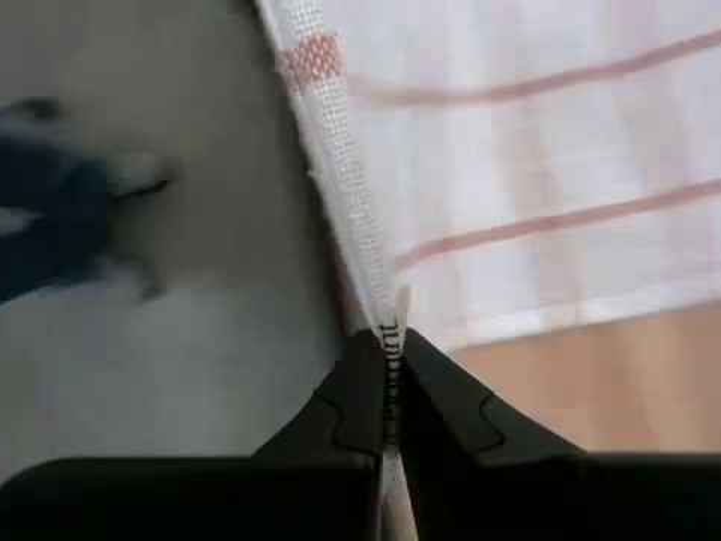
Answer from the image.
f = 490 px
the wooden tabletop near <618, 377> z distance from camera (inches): 9.3
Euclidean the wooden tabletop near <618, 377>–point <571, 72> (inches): 5.8
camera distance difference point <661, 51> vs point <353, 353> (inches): 5.4
